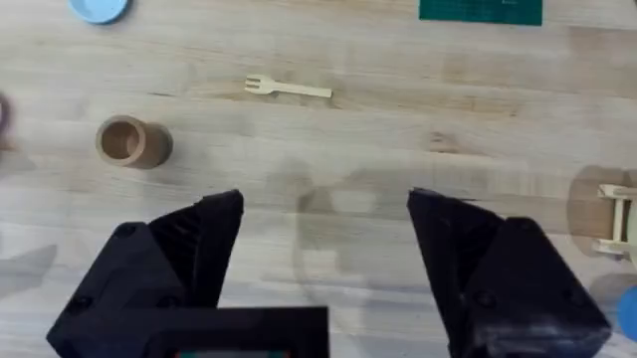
Determine whether the cup at (133,141) is wider than 10 cm. (Y/N)
N
What is the distance between the camera and the cup at (133,141) in centimetres?
Somewhere near 44.3 cm.
